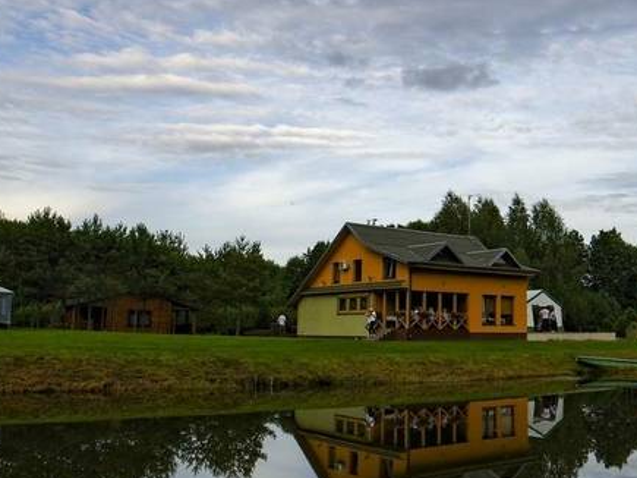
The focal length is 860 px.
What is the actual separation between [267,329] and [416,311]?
17.8 meters

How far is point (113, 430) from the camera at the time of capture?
54.1ft

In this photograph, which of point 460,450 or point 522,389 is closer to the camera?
point 460,450

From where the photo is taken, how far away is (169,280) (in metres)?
52.7

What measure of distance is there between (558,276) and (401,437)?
55.3 m

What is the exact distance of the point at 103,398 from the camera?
23.0 meters

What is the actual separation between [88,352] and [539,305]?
38.8 metres

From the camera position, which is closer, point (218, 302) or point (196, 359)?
point (196, 359)

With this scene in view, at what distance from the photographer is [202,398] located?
23118mm

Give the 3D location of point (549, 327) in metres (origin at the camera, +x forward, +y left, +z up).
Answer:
(56.77, -15.71, -6.04)

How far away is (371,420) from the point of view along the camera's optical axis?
58.9 feet

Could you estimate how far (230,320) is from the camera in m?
52.9

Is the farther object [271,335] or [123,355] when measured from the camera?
[271,335]

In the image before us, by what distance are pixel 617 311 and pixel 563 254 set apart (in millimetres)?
8464

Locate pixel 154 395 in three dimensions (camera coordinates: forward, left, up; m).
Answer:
(23.65, 4.13, -4.06)

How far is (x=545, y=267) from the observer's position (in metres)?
68.0

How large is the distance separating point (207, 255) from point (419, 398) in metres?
45.7

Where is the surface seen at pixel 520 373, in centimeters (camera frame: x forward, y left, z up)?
(3109, -748, -495)

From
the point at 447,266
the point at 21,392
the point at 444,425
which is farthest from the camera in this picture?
the point at 447,266

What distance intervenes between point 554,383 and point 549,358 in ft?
16.3

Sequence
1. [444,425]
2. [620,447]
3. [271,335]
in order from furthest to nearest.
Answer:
[271,335]
[444,425]
[620,447]

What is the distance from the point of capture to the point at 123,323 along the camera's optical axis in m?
56.0

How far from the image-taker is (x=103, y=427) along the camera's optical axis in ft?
55.5
